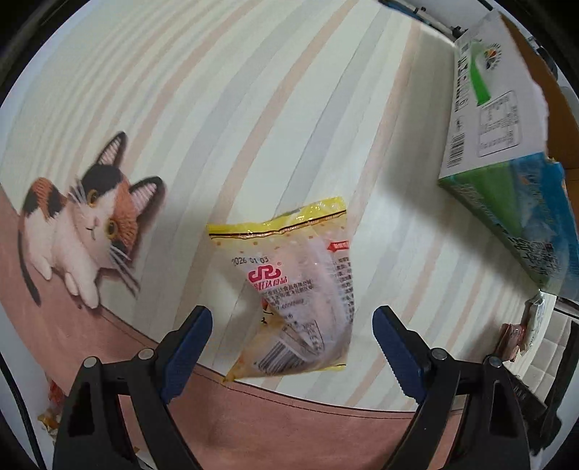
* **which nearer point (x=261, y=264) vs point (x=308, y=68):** Point (x=261, y=264)
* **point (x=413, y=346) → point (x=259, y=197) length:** 12.1 cm
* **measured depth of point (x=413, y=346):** 6.9 cm
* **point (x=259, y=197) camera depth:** 14.3 cm
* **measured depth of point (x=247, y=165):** 14.1 cm
